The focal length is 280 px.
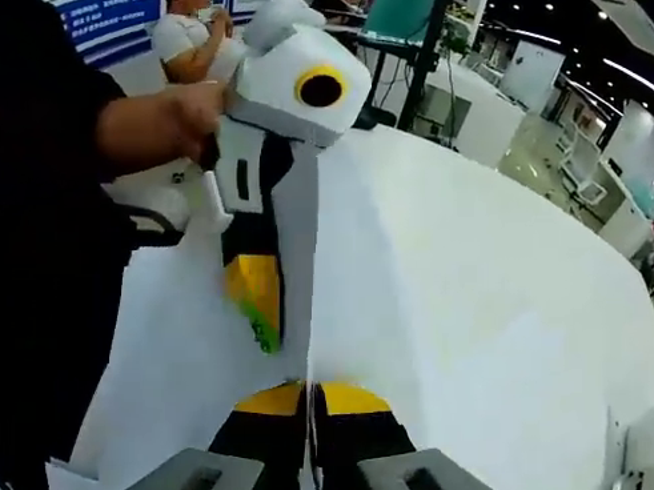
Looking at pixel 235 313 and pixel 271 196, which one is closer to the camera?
pixel 271 196

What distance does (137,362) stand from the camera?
154 mm

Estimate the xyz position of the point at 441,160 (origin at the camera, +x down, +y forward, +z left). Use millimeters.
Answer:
(-146, 439, -197)

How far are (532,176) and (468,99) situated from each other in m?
2.055

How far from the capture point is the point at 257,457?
0.186 ft

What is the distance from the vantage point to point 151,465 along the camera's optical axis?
4.33 inches

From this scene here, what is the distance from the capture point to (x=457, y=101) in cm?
154.3

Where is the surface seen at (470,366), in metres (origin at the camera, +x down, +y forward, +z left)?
(0.104, 0.206, -0.128)

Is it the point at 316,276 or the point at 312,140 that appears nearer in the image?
the point at 312,140

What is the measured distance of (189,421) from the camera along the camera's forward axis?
139 millimetres

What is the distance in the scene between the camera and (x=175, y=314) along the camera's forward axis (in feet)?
0.610

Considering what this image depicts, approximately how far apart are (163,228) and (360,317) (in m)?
0.333

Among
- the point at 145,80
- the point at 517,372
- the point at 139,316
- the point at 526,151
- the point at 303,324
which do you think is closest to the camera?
the point at 303,324

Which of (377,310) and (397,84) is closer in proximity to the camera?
(377,310)

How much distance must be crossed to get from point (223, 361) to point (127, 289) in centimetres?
10.5

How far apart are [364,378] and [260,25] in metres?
0.243

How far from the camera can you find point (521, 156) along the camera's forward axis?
309.2 centimetres

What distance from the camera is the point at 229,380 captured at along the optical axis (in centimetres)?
16.6

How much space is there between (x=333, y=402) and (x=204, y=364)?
12.2 cm

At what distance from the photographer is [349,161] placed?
0.368 m

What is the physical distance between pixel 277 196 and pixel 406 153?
330 millimetres

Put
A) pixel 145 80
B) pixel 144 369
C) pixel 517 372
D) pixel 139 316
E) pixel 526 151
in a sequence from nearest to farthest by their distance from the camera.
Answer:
pixel 144 369 → pixel 139 316 → pixel 517 372 → pixel 145 80 → pixel 526 151

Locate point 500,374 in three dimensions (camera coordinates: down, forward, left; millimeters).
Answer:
(117, 204, -163)
